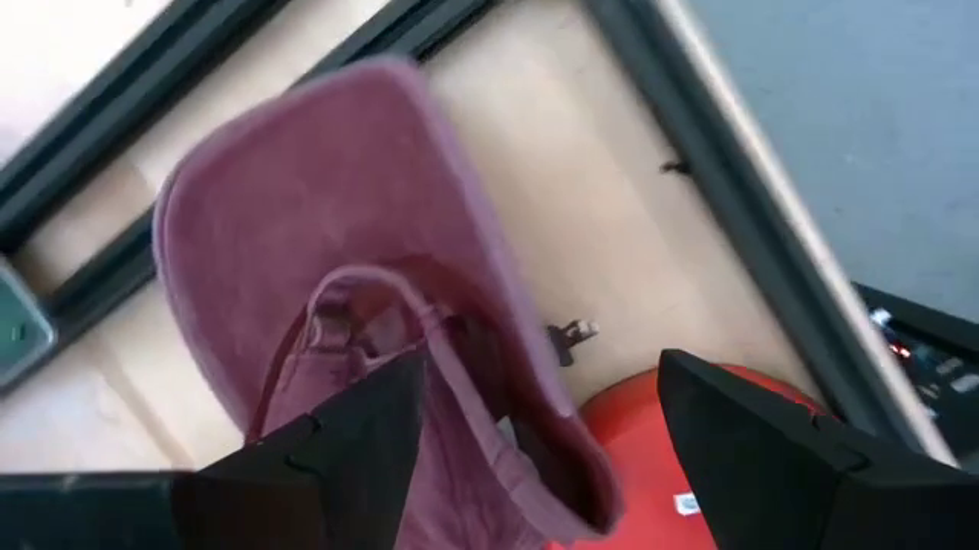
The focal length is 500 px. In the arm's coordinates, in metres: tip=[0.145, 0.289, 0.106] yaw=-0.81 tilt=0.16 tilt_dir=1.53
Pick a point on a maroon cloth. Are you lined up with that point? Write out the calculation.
Maroon cloth: pixel (325, 190)
Where the gripper would land: (546, 262)
Gap right in the image ≈ -0.093 m
Gap up in the image ≈ 0.033 m
Image right, in the arm's axes = (cos(yaw), sin(yaw)) = (cos(-0.81), sin(-0.81)) = (0.689, -0.724)
Image up, in the arm's axes = (-sin(yaw), cos(yaw)) = (0.724, 0.689)
Move = gap right * image right + gap up * image up = -0.093 * (0.689, -0.724) + 0.033 * (0.724, 0.689) = (-0.040, 0.090) m
Target = tip + move = (0.145, 0.289) + (-0.040, 0.090) = (0.105, 0.379) m
Distance to move = sqrt((-0.040)^2 + 0.090^2) = 0.098 m
Lined up (within 0.02 m)? 0.098 >= 0.02, so no
